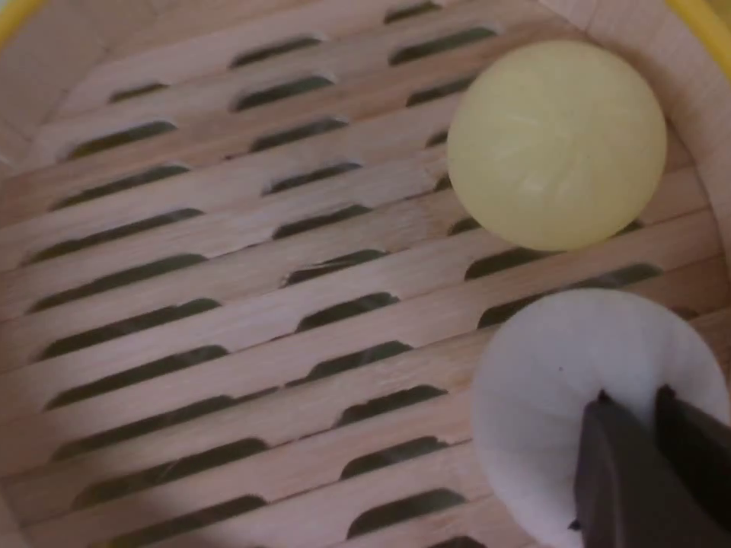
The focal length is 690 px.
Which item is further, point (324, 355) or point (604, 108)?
point (324, 355)

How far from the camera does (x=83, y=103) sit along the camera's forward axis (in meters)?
0.207

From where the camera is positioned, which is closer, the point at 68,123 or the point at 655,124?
the point at 655,124

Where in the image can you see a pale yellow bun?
(558, 144)

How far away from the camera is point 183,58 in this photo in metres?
0.211

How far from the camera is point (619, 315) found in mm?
121

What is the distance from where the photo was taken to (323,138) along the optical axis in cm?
20.8

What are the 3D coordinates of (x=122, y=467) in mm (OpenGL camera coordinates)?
(-66, -53, -187)

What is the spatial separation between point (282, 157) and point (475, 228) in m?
0.061

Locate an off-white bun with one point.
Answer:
(569, 366)

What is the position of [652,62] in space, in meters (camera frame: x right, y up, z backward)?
(0.078, 0.058, -0.190)

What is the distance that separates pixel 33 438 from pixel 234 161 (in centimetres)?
9.5

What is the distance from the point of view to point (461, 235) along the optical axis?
0.653 feet

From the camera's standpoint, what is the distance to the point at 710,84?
0.176 m

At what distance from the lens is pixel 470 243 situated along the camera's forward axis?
198mm

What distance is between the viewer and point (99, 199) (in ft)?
0.667

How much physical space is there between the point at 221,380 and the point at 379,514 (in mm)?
56

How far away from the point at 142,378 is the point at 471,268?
98 millimetres
